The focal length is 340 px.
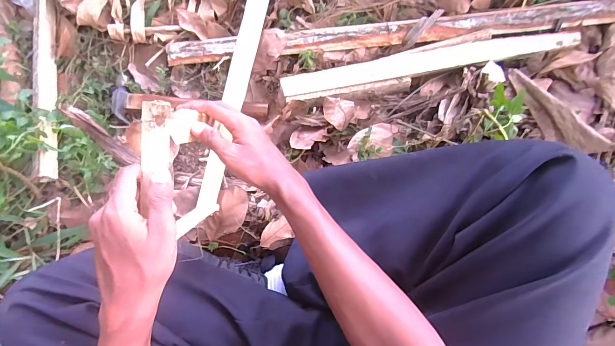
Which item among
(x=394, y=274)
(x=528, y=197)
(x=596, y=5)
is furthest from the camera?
(x=596, y=5)

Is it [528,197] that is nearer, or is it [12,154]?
[528,197]

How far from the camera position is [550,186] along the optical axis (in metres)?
0.294

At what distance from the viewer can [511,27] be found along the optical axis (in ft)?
1.797

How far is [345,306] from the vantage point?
32.8cm

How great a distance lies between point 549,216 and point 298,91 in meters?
0.393

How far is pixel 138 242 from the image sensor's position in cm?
29.1

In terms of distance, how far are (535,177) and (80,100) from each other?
2.257 feet

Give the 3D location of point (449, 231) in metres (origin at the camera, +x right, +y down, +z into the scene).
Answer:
(0.145, 0.059, 0.341)

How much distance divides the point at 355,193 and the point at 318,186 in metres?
0.063

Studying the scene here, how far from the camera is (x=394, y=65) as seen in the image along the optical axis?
55.5 cm

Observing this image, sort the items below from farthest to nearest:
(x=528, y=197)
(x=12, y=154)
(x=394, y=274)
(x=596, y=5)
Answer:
(x=596, y=5) → (x=12, y=154) → (x=394, y=274) → (x=528, y=197)

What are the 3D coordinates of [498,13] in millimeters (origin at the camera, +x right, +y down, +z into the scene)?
(315, -263, 553)

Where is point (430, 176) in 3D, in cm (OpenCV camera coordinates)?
(14.5, 0.4, 39.6)

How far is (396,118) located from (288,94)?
18.2cm

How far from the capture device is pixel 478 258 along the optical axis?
32.0 cm

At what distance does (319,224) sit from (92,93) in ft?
1.690

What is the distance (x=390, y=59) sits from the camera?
0.560 m

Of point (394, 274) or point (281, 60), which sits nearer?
point (394, 274)

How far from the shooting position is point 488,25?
0.547 metres

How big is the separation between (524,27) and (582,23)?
83mm

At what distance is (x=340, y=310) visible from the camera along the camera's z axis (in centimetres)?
33.5

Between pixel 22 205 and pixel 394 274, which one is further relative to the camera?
pixel 22 205
